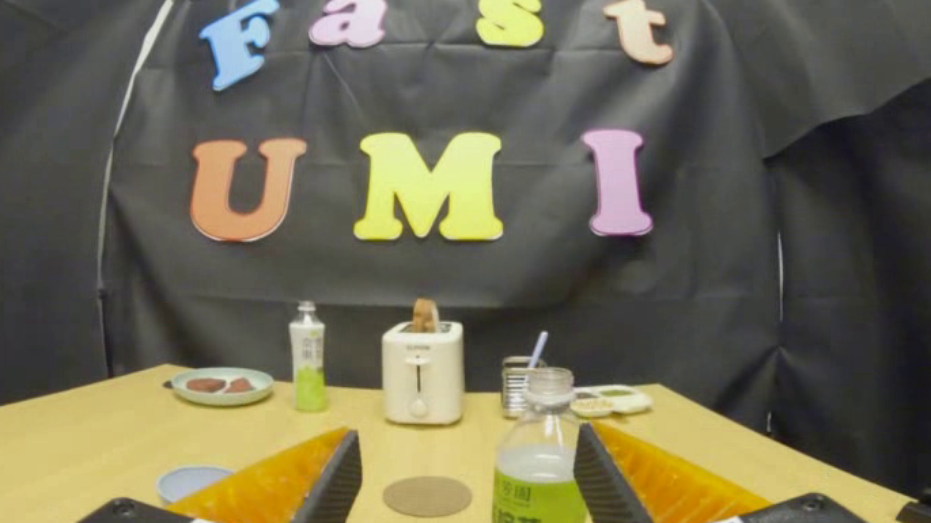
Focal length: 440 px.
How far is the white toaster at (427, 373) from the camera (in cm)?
68.8
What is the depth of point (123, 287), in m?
0.911
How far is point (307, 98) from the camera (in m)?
1.020
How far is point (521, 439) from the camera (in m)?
0.217
